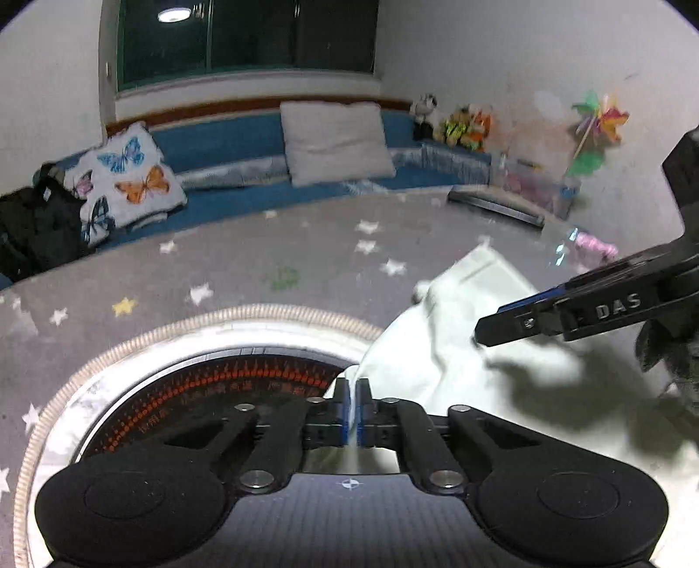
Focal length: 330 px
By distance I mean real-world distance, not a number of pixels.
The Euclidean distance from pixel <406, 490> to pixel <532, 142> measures 192 centimeters.
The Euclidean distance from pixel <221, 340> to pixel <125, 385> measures 8 centimeters.
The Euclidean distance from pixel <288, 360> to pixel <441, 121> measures 211 centimeters.
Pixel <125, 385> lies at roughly 18 centimeters from the camera.
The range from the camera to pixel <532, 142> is 143 centimeters.
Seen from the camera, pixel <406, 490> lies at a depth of 6 centimeters.
